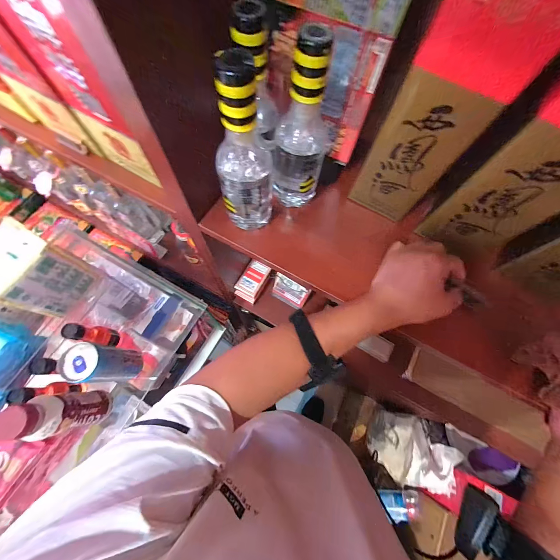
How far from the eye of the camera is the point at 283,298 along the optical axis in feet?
2.49

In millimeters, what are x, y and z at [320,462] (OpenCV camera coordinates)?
(50, 224, 314)

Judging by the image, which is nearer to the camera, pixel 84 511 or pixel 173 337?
pixel 84 511

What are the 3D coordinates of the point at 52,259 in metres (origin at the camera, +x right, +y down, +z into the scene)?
(-0.320, -0.029, 0.359)

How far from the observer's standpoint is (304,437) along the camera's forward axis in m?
0.36

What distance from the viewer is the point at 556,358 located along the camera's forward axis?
28.6 cm

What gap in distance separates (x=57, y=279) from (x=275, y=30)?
0.44m

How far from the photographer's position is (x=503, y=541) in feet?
0.91

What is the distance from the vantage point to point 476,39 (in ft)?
0.66

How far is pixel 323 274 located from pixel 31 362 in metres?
0.46

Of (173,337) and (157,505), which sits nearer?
(157,505)

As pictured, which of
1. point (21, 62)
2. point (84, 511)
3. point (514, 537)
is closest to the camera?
point (84, 511)

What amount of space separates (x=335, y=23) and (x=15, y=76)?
0.41 metres

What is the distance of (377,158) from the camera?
326mm

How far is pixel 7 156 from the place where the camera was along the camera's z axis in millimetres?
733

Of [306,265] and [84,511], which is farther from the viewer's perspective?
[306,265]

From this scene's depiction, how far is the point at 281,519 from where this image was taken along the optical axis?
221 millimetres

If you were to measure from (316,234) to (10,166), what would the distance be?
0.97 metres

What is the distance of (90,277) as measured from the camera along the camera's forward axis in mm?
436

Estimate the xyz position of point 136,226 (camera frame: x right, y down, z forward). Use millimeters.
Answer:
(-430, -161, 765)

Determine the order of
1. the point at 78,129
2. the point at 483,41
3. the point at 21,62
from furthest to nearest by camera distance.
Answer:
the point at 78,129 → the point at 21,62 → the point at 483,41

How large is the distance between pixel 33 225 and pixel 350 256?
3.608 feet

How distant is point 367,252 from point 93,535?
39.1 cm
